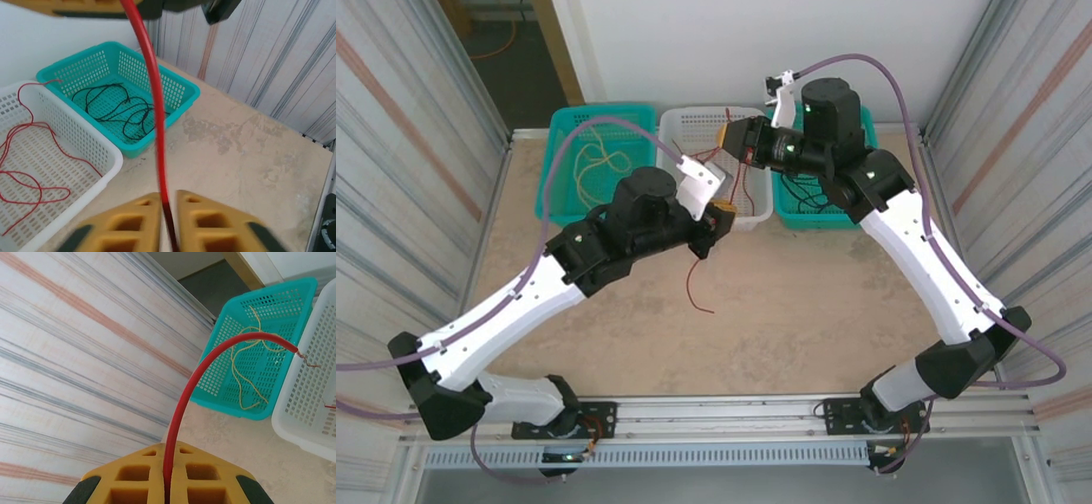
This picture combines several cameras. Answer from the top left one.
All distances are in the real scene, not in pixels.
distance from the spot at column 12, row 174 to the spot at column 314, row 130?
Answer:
around 32.4 inches
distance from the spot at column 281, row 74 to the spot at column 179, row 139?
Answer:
around 14.4 inches
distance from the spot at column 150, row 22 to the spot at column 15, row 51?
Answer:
around 18.3 inches
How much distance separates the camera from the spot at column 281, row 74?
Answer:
around 23.7 inches
